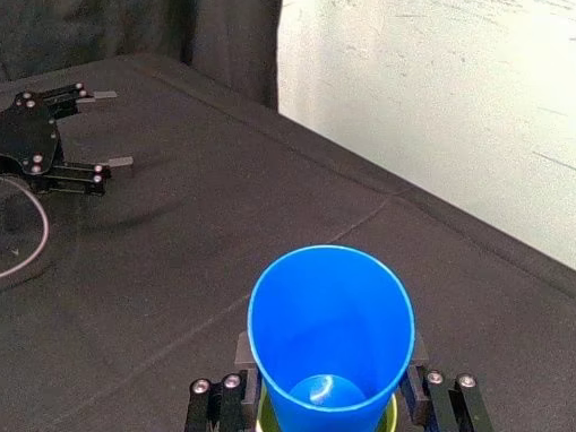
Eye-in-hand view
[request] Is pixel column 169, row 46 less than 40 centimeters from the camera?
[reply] No.
